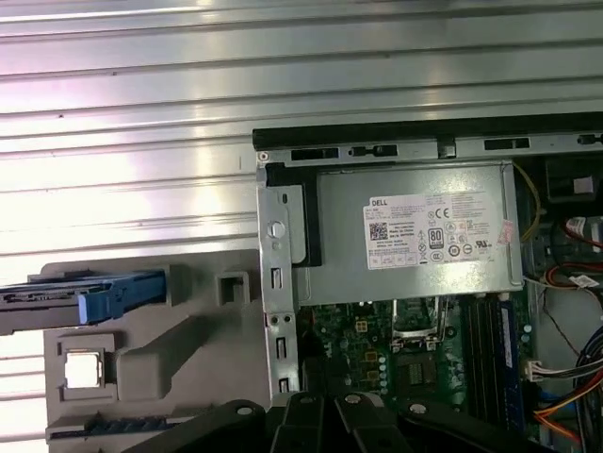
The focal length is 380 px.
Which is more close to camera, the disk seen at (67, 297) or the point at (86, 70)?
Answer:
the disk seen at (67, 297)
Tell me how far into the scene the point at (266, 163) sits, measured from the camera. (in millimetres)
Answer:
211 mm
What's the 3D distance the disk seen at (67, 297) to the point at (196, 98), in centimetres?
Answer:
24.4 cm
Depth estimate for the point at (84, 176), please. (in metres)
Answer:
0.379 m
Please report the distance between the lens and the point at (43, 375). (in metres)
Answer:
0.368 m
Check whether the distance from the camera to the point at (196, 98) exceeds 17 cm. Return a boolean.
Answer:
true
